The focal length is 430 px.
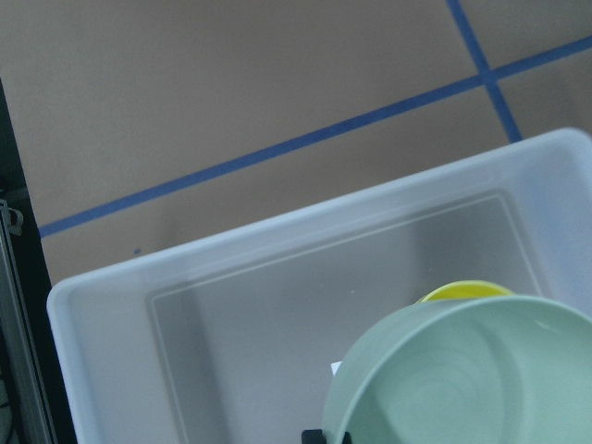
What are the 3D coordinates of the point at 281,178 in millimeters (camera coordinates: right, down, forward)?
(-12, -38, 353)

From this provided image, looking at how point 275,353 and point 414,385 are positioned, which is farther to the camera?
point 275,353

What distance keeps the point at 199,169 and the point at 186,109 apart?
5.5cm

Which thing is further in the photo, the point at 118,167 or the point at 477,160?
the point at 118,167

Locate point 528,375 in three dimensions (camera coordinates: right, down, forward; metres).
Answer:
(0.108, 0.070, 0.200)

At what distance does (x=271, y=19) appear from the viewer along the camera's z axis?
0.371 m

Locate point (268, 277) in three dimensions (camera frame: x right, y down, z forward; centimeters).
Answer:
(-2.2, 4.2, 34.2)

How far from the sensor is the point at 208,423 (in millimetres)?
333

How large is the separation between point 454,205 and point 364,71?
0.132m

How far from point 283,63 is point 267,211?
0.127m

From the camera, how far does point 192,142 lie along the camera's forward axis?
1.196 ft

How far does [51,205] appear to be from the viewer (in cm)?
37.1

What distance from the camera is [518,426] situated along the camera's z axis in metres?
0.205

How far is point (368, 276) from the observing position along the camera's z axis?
334 mm

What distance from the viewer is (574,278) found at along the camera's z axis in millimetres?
303

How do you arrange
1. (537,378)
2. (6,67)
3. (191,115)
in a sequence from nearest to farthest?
(537,378) → (191,115) → (6,67)

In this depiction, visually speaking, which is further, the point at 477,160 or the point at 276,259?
the point at 276,259

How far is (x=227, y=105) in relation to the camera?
1.199ft

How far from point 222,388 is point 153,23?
0.318m

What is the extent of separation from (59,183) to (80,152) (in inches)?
1.29

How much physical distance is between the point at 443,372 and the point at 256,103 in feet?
0.836

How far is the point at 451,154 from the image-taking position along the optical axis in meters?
0.341

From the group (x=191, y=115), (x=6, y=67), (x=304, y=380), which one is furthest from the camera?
(x=6, y=67)
